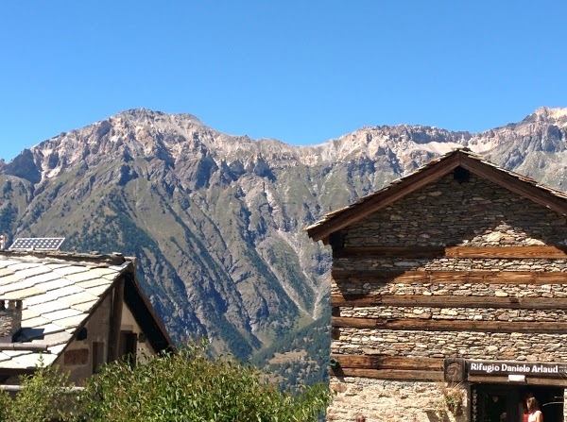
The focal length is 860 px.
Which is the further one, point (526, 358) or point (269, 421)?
point (526, 358)

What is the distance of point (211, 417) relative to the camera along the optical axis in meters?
16.2

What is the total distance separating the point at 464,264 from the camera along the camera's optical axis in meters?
22.9

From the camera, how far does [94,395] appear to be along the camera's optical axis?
19.1 meters

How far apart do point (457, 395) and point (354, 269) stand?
427 cm

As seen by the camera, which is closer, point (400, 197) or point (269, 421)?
point (269, 421)

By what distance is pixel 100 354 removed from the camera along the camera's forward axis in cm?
2355

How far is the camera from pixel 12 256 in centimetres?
2511

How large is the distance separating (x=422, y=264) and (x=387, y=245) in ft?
3.51

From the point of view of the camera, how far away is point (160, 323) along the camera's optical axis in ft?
91.0

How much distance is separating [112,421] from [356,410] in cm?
826

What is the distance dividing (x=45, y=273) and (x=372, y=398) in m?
9.46

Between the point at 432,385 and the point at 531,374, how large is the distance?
8.39 feet

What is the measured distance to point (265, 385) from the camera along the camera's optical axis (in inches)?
703

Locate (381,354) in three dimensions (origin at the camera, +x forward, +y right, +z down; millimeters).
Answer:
(23234, 2629, 3861)

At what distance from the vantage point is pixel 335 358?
23547 millimetres

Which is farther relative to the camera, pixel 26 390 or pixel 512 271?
pixel 512 271

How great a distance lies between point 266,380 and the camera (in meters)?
18.3

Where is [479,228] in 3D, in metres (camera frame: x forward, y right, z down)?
(22.83, 5.18, 0.47)

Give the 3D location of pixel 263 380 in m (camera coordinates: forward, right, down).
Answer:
(18.73, -0.44, 3.69)

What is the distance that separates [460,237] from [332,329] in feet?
14.0
